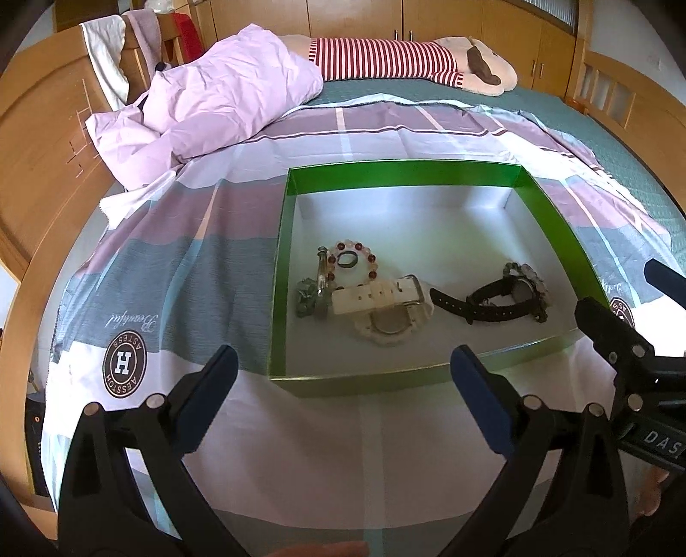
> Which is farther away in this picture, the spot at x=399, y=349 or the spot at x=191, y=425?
the spot at x=399, y=349
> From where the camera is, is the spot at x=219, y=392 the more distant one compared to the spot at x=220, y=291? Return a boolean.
false
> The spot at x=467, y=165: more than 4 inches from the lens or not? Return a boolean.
true
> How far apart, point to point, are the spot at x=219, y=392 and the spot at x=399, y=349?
6.1 inches
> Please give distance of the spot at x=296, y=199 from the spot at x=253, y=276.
3.6 inches
